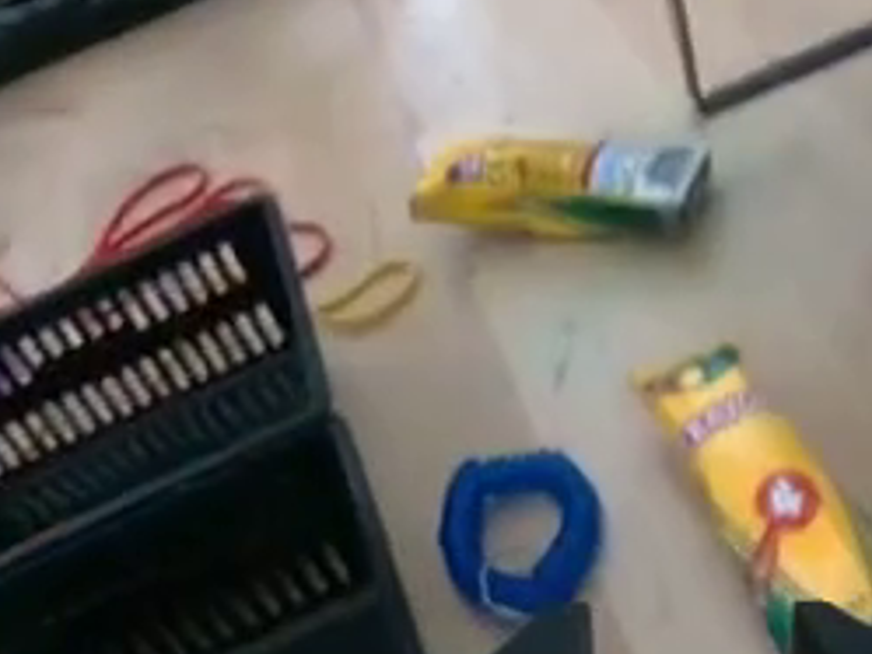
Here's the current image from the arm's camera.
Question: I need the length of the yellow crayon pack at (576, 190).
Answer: about 9.5 cm

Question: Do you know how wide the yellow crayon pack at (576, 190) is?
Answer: about 3.0 cm

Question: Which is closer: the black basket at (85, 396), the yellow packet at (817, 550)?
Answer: the yellow packet

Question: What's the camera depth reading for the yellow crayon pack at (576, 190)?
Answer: about 36.1 cm

